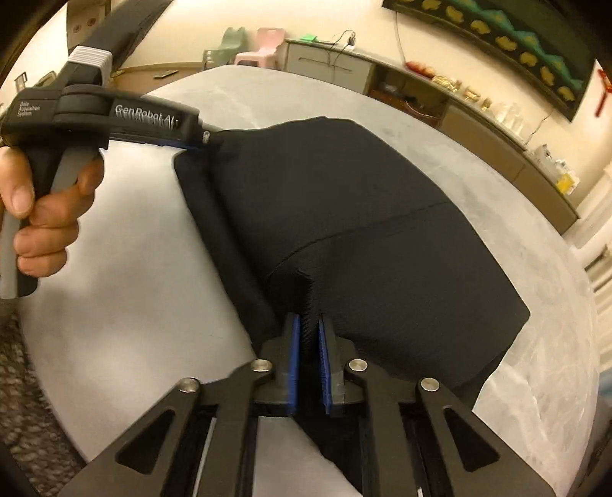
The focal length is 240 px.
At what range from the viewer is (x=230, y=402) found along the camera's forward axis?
56 mm
